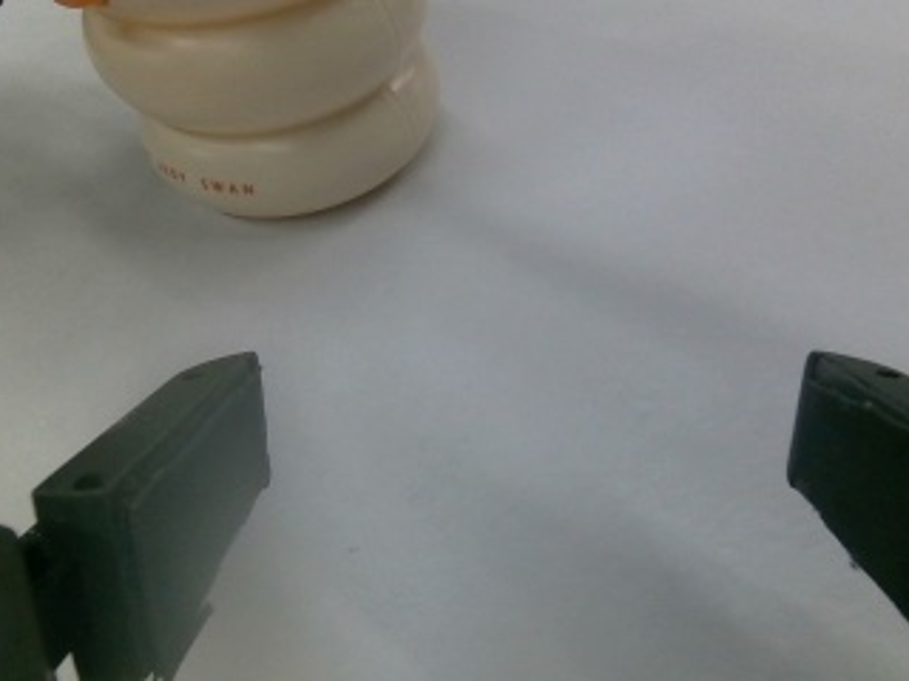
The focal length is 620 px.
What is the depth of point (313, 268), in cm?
19.0
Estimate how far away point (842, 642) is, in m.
0.117
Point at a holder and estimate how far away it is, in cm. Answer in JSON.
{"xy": [259, 106], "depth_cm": 16.6}
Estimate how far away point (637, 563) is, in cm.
13.0
